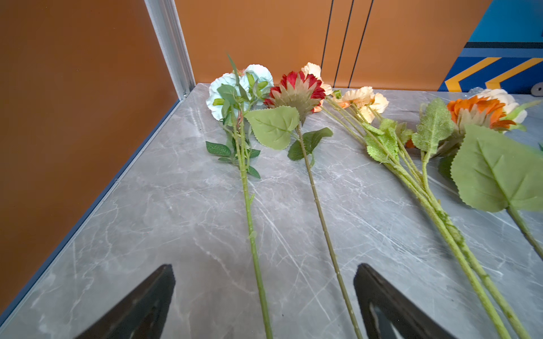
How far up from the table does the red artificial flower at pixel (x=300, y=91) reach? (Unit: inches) 2.9
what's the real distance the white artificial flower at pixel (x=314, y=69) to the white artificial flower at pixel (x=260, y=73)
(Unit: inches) 4.1
